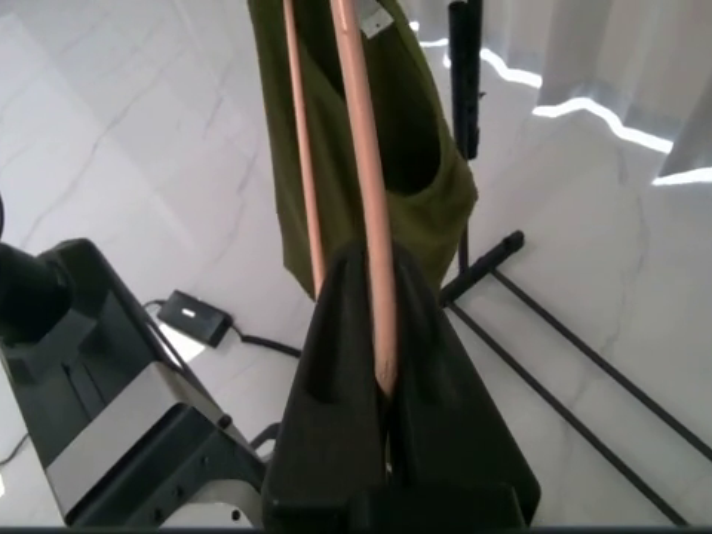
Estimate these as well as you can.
> which is nearer, pixel (662, 404) or pixel (168, 310)
pixel (662, 404)
> In this picture, how far from the camera is pixel (83, 335) in millimeters? No need to be exact. Digits only.
442
> Along the viewing direction, how far away is pixel (567, 21) in millimeters? No need to be exact. Digits only.
1273
> For the log: distance between pixel (567, 21) and pixel (580, 270) in millimeters? No need to be exact. Digits only.
655
> From this vantage point, how far off is pixel (478, 298) in millimeters? No need to be exact. Digits only.
1185
> What's the straight distance from pixel (493, 306) over to pixel (168, 310) in millimeters? No need to be exact. Digits only.
853
